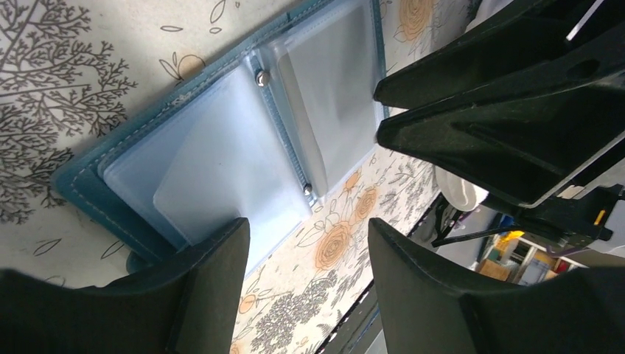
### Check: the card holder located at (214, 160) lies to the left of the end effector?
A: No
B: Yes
B

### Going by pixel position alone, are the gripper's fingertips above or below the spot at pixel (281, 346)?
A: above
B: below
A

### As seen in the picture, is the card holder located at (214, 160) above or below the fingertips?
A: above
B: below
A

